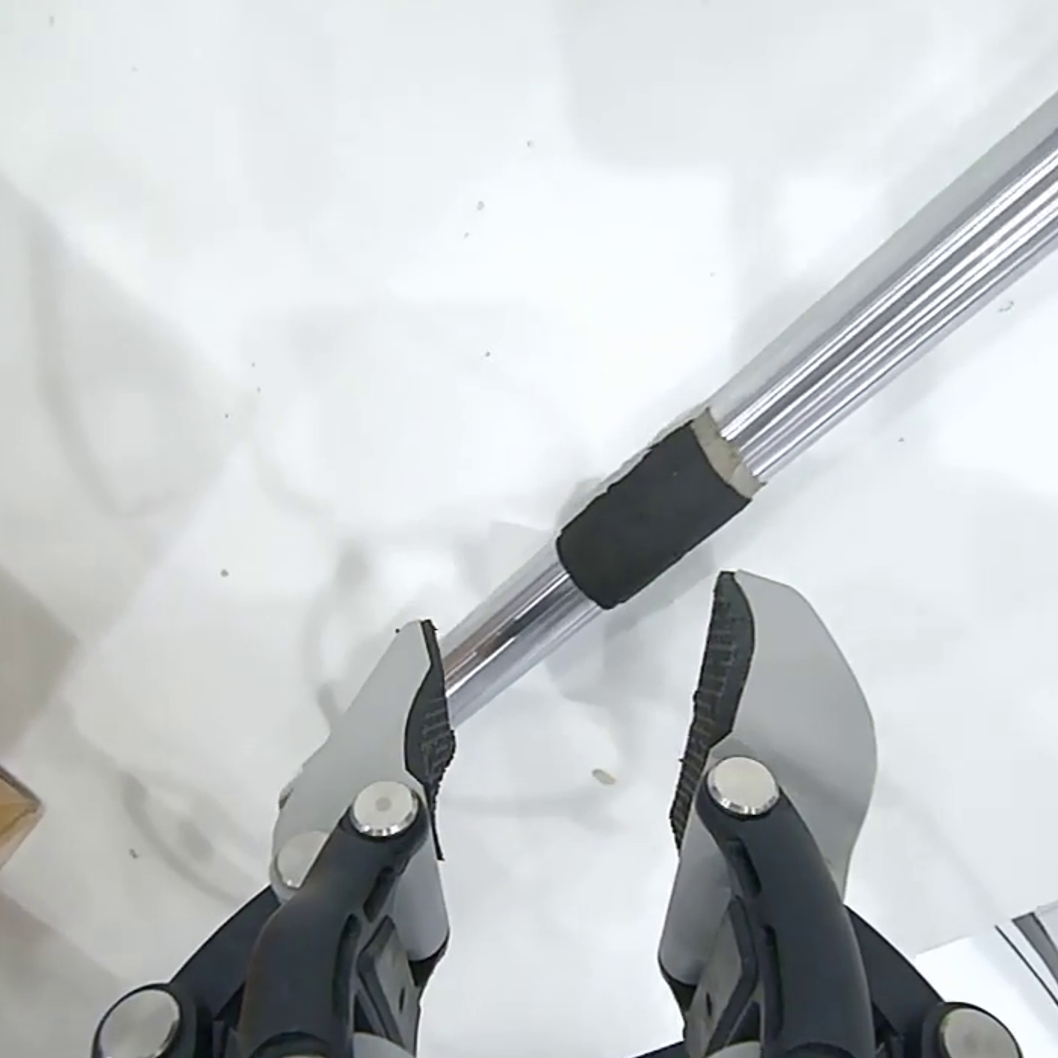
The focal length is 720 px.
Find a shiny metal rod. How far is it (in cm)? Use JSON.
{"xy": [940, 251], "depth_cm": 10.8}
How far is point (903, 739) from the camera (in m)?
0.15
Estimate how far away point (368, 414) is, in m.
0.14
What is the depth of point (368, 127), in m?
0.12
